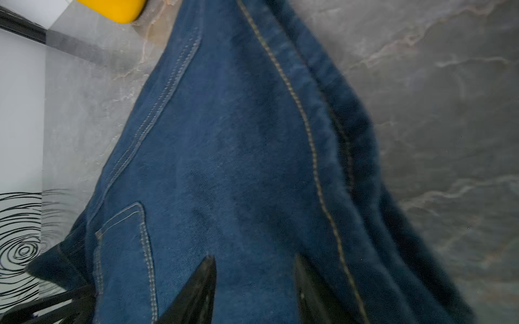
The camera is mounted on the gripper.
How far do the arm's fingertips sit from the denim seen at column 240, row 174 in cm?
Answer:
4.9 centimeters.
In the left-right direction, how far is the stitched pocket seen at column 123, row 261 from the fingers in cm?
Answer:
Left 14.4 centimeters.
If we only count the gripper's forward direction, how far is the stitched pocket seen at column 123, row 261 from the fingertips in cm?
Answer:
6.7 centimeters.
